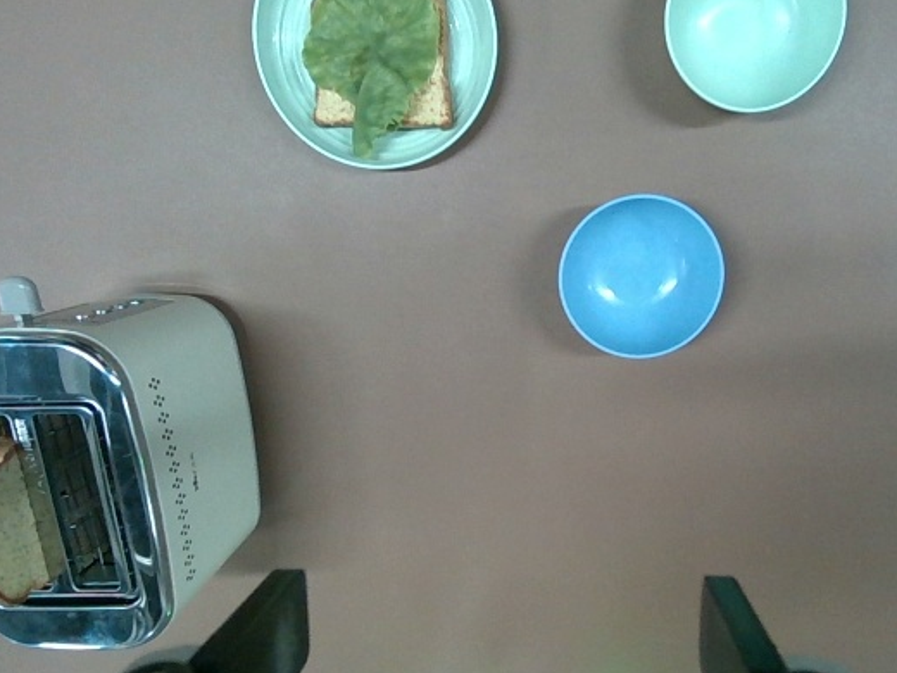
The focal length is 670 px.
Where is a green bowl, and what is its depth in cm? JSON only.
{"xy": [758, 6], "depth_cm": 53.3}
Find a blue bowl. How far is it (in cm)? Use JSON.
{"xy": [642, 264], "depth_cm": 58.7}
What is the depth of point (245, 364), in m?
0.631
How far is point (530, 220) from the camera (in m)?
0.593
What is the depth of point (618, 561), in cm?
67.2
